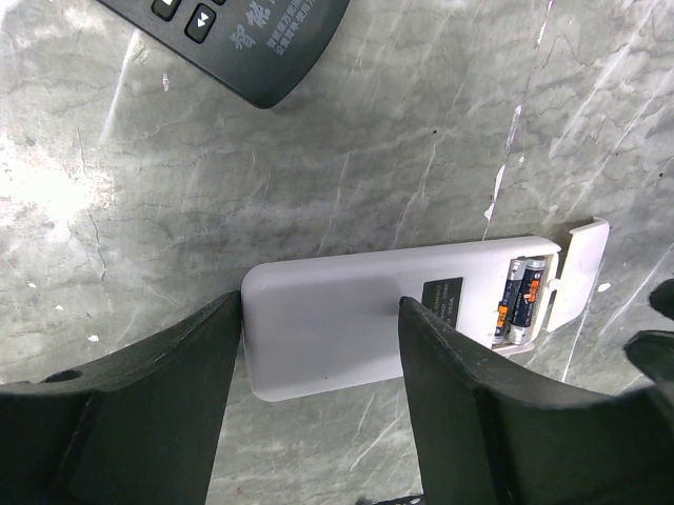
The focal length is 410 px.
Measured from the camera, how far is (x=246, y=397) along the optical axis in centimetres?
17.2

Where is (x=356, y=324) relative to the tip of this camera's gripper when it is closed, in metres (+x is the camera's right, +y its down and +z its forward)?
(0.014, 0.008, 0.001)

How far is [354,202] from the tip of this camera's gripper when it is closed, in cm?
3.9

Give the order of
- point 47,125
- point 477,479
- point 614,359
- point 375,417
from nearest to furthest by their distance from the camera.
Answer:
point 477,479
point 47,125
point 375,417
point 614,359

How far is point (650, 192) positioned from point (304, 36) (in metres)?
0.185

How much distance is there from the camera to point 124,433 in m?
0.069

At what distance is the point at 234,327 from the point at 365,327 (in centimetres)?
4.7

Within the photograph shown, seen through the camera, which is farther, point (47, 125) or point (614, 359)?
point (614, 359)

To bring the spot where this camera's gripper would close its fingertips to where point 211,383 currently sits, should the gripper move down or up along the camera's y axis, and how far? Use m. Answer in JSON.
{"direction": "down", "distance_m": 0.018}

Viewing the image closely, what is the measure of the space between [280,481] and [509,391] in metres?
0.167

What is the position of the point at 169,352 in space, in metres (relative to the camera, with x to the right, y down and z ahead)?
(-0.037, 0.022, 0.091)

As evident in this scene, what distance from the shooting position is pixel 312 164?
141 mm

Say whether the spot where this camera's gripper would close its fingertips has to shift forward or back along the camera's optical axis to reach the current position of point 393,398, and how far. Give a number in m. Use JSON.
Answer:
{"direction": "forward", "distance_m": 0.049}

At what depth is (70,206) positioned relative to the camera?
12.4cm

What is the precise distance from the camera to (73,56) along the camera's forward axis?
0.109 metres

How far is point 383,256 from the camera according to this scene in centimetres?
15.0

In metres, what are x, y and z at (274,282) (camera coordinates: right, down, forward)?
(-0.020, 0.009, 0.136)

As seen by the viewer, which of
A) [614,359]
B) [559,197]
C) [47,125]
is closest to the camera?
[47,125]

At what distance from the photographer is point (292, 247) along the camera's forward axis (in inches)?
5.94

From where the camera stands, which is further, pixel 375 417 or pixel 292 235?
pixel 375 417

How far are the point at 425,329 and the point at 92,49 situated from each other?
117 millimetres

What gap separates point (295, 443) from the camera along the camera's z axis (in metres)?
0.191

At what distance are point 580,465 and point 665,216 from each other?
0.704 ft

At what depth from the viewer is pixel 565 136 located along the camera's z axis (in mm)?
167

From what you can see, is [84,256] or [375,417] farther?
[375,417]

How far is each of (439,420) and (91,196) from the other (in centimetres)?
11.7

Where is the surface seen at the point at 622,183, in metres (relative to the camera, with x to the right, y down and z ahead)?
(0.132, -0.033, 0.187)
